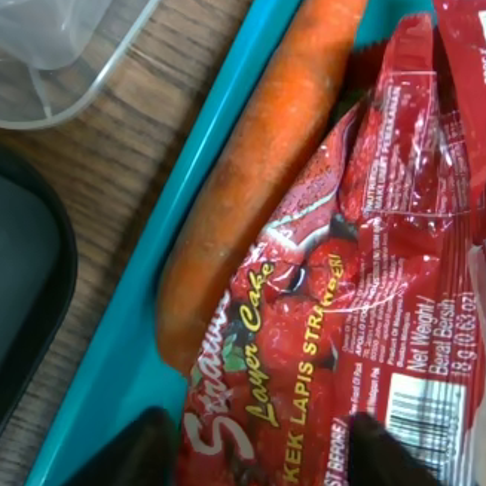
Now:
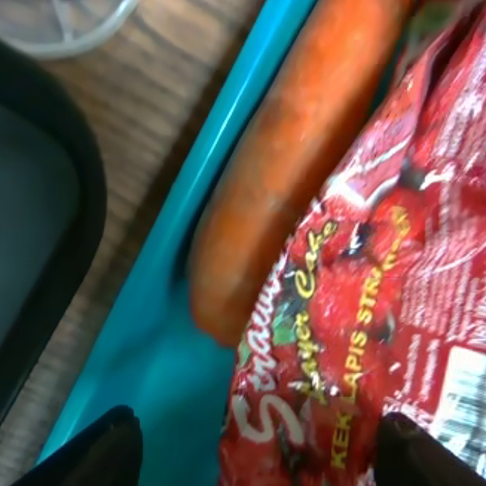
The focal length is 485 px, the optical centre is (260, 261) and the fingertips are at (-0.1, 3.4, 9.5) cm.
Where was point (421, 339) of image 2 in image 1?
[363, 367]
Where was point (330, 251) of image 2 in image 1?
[272, 290]
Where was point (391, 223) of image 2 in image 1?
[327, 266]
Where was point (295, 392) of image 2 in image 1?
[248, 415]
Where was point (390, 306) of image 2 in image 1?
[333, 339]
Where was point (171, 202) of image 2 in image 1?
[141, 248]
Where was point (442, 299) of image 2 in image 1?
[379, 331]
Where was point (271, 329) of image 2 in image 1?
[221, 357]
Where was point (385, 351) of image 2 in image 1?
[331, 378]
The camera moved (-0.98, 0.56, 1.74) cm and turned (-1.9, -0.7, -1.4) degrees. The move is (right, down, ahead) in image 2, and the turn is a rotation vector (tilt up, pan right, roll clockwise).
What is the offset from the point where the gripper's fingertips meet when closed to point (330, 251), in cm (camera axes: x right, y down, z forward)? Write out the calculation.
Match in image 1: (272, 290)
Lens distortion: small
Without the rotation = (272, 290) rotated by (1.9, 0.7, 1.4) degrees = (277, 274)
Parallax in x = 277 - 330 = -53 px
Pixels from centre = 277 - 260 = 17 px
Depth = (focal length * move right - pixels from centre * move ahead) / parallax = (485 * (-0.98) - 17 * 1.74) / (-53) = (-475.3 - 29.58) / (-53) = -504.88 / (-53) = 9.5 cm
Right of the camera = (x - centre x) * depth / focal length = (330 - 260) * 9.5 / 485 = 1.4 cm
Down from the camera = (y - centre y) * depth / focal length = (251 - 261) * 9.5 / 485 = -0.2 cm
From the fingertips = (right, down, depth) - fingertips = (1.4, -0.2, 9.5) - (-0.1, 3.4, 9.5) = (1.5, -3.6, 0.0) cm
Between the fingers? no
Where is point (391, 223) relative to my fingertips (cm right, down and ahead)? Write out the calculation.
Match in image 1: (327, 266)
Lens distortion: small
Without the rotation = (327, 266) rotated by (1.9, 0.7, 1.4) degrees = (333, 252)
Parallax in x = 333 - 391 = -58 px
Pixels from centre = 333 - 260 = 73 px
Depth = (focal length * move right - pixels from centre * move ahead) / parallax = (485 * (-0.98) - 73 * 1.74) / (-58) = (-475.3 - 127.02) / (-58) = -602.32 / (-58) = 10.4 cm
Right of the camera = (x - centre x) * depth / focal length = (391 - 260) * 10.4 / 485 = 2.8 cm
Down from the camera = (y - centre y) * depth / focal length = (223 - 261) * 10.4 / 485 = -0.8 cm
From the fingertips = (right, down, depth) - fingertips = (2.8, -0.8, 10.4) - (-0.1, 3.4, 9.5) = (2.9, -4.2, 0.9) cm
Between the fingers? no
